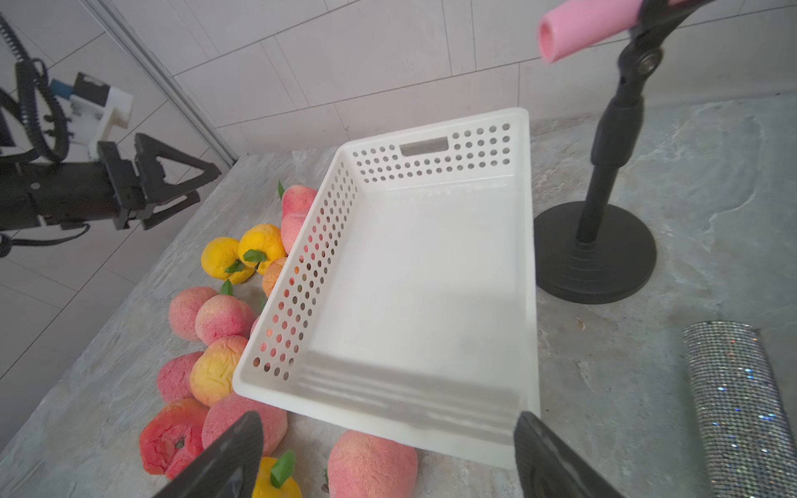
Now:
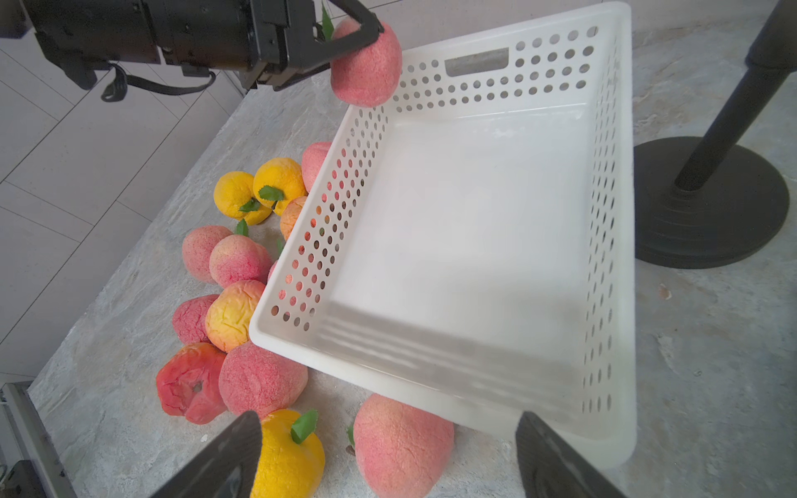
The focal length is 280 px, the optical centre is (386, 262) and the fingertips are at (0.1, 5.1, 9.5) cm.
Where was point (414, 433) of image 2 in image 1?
[379, 462]
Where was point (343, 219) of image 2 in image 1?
[319, 276]
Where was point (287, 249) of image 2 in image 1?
[269, 304]
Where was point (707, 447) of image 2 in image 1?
[620, 452]
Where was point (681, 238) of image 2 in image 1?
[586, 280]
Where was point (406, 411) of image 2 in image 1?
[372, 442]
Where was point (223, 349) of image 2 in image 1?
[207, 403]
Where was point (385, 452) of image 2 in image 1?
[354, 481]
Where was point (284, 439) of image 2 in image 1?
[264, 484]
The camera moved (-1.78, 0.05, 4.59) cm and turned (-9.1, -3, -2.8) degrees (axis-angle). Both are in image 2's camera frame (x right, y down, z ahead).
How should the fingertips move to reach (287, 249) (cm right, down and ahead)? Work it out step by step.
Same point in image 1: (269, 304)
Lens distortion: small
Without the rotation = (269, 304) rotated by (9.1, 3, 2.8) degrees = (286, 254)
Shift in y = 254 − 249 = 5 px, too small to triangulate
Depth by eye ≈ 26.7 cm
Right of the camera = (x − centre x) × depth ÷ focal length = (287 − 386) × 26.7 ÷ 280 = -9.4 cm
Down from the camera = (y − centre y) × depth ÷ focal length = (249 − 262) × 26.7 ÷ 280 = -1.2 cm
From the fingertips = (right, down, depth) − fingertips = (-9.4, -1.2, 26.7) − (0.1, 5.1, 9.5) = (-9.5, -6.3, 17.2) cm
If I closed now, would that point be between the fingertips? no
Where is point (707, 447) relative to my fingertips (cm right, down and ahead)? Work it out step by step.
Same point in image 1: (620, 452)
Lens distortion: small
Without the rotation = (620, 452) rotated by (9.1, 3, 2.8) degrees = (614, 410)
Shift in x = 614 − 707 = -93 px
Pixels from centre = 614 − 386 = 228 px
Depth = (focal length × move right − pixels from centre × move ahead) ÷ shift = (280 × (-1.78) − 228 × 4.59) ÷ (-93) = (-498.4 − 1046.52) ÷ (-93) = -1544.92 ÷ (-93) = 16.6 cm
Right of the camera ≈ 19.2 cm
Down from the camera ≈ 10.1 cm
From the fingertips = (right, down, depth) − fingertips = (19.2, 10.1, 16.6) − (0.1, 5.1, 9.5) = (19.1, 5.0, 7.1) cm
If I closed now, would that point be between the fingertips? no
